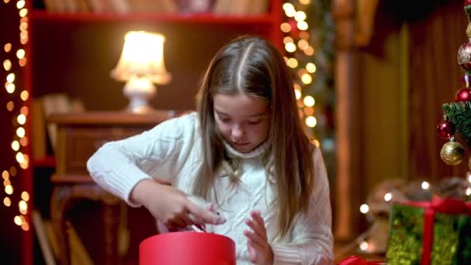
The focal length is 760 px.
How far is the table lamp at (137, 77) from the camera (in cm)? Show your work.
Opposite edges: (140, 30), (140, 113)
Actual span: about 29.6 cm
Apparent span = 113 - 30 = 83 px
Distance = focal length * actual span / apparent span = 760 * 29.6 / 83 = 271.0 cm
